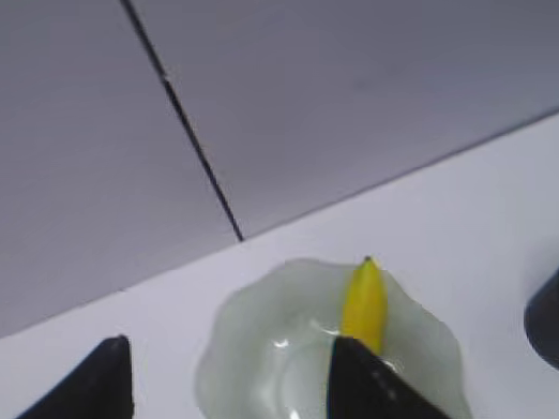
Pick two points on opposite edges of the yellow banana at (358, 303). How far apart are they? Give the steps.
Physical span ~ 3.4 cm
Endpoints: (343, 302), (387, 307)
Apparent span = sqrt((387 - 343)**2 + (307 - 302)**2) = 44 px
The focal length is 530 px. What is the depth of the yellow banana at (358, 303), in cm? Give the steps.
Depth = focal length * physical span / apparent span = 530 * 3.4 / 44 = 41.0 cm
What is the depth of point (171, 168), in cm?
41.3
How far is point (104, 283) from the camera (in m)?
0.520
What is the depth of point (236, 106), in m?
0.374
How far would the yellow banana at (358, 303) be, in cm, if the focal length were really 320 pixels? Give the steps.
Depth = focal length * physical span / apparent span = 320 * 3.4 / 44 = 24.7 cm
